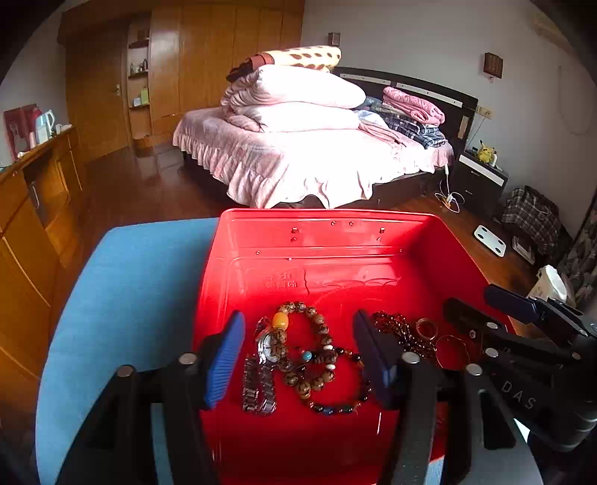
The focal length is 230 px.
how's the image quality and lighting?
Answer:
fairly clear and evenly lit, with wide-angle distortion
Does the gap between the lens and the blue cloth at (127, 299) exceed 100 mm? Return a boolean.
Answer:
true
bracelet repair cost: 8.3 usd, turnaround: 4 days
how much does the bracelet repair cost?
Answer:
the bracelet repair costs 8.3 usd.
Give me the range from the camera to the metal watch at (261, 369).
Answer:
around 154 mm
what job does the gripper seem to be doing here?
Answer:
it looks like it's picking up or sorting jewelry in the bin.
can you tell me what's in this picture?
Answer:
a red plastic bin holding beaded bracelets and a metal watch sits on a blue surface in a bedroom, with black gripper fingers reaching in and a pink-covered bed behind.
